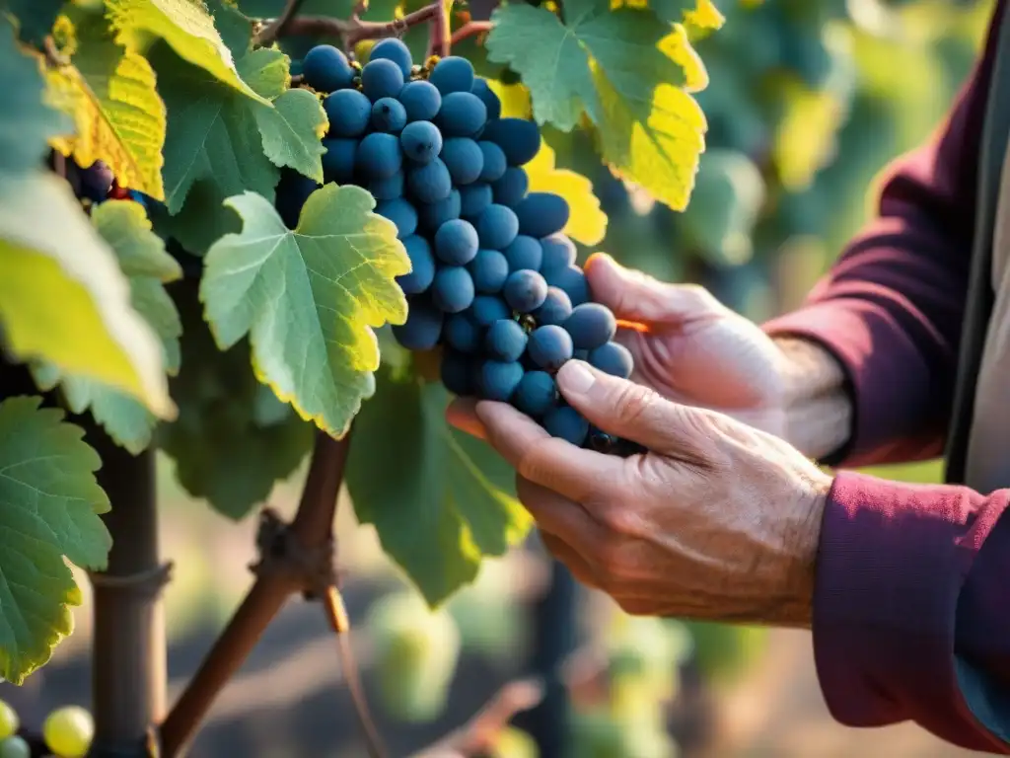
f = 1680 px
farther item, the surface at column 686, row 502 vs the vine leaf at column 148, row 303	surface at column 686, row 502
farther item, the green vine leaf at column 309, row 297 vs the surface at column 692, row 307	surface at column 692, row 307
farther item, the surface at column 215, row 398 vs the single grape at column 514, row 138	surface at column 215, row 398
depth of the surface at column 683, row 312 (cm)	97.9
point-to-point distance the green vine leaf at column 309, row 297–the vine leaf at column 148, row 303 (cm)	7.8
